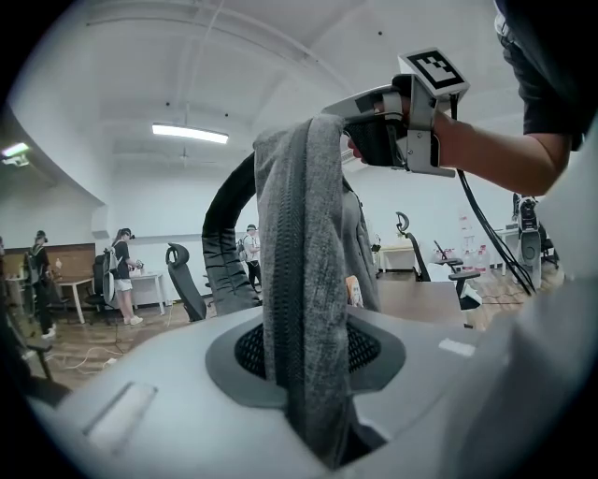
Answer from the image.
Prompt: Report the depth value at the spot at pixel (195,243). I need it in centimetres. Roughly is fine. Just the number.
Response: 266

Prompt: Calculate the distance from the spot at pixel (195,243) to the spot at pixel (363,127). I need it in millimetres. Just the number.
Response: 3471

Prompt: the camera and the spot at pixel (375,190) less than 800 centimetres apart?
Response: Yes

